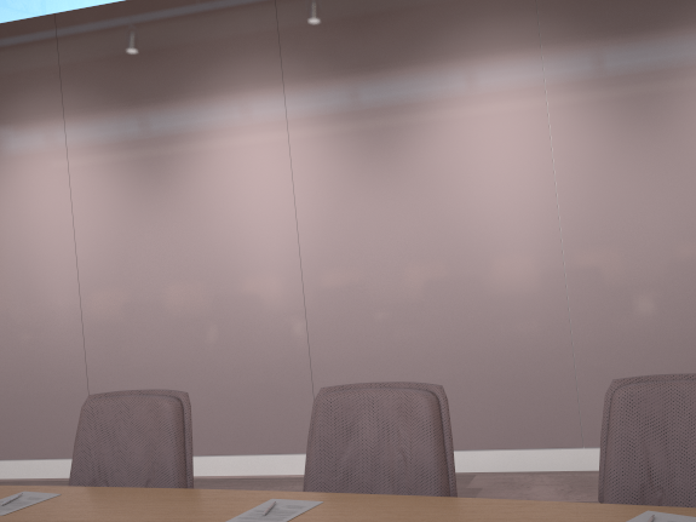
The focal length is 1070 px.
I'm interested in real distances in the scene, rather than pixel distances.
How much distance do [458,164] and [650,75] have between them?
3.79 feet

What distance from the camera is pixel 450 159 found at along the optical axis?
616 cm

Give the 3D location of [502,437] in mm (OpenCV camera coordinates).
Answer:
(873, 992, 6172)

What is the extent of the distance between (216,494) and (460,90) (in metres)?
3.53

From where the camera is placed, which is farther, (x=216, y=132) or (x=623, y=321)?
(x=216, y=132)

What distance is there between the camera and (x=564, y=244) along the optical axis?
19.6ft

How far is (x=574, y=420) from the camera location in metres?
6.04

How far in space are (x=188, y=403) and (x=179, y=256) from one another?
2.99 meters

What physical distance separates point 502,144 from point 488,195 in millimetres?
299

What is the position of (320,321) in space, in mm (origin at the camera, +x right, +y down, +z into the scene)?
(-168, 359, 6472)

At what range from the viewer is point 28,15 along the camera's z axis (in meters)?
7.36

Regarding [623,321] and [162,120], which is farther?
[162,120]

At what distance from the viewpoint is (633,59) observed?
19.0ft

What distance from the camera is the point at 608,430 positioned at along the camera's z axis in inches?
128

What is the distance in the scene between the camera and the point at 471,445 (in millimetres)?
6233

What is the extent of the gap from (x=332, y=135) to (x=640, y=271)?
6.33 feet

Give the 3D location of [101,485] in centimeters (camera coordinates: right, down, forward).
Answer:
(-89, 80, 390)

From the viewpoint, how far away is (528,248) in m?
6.05

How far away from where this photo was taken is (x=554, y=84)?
5939mm

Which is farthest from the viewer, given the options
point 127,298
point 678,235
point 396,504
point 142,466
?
point 127,298

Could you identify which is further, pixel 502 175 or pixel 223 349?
pixel 223 349

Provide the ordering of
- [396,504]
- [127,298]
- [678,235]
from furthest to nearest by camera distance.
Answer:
[127,298]
[678,235]
[396,504]

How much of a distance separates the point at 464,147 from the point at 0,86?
3.18m
